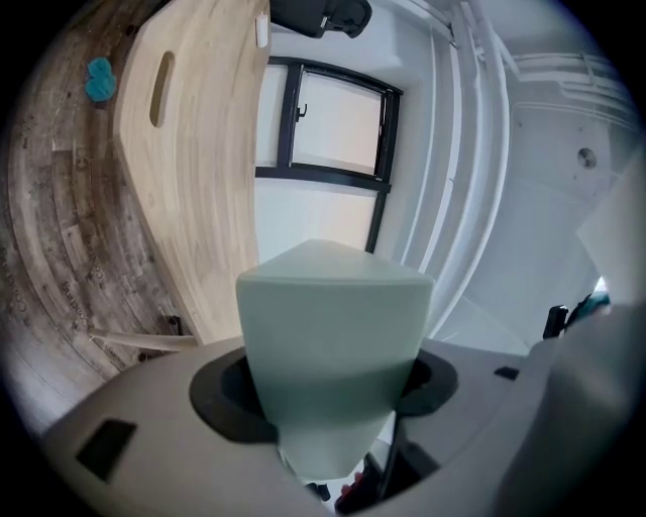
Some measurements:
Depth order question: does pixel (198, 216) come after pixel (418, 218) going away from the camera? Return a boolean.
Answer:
False
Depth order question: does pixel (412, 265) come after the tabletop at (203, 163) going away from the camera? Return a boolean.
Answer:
True
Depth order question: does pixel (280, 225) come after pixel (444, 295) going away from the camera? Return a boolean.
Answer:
True
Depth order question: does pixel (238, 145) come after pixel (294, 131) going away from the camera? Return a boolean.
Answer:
False
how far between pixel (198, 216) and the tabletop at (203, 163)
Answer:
10.9 cm.
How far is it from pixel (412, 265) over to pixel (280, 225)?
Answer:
114.1 cm.
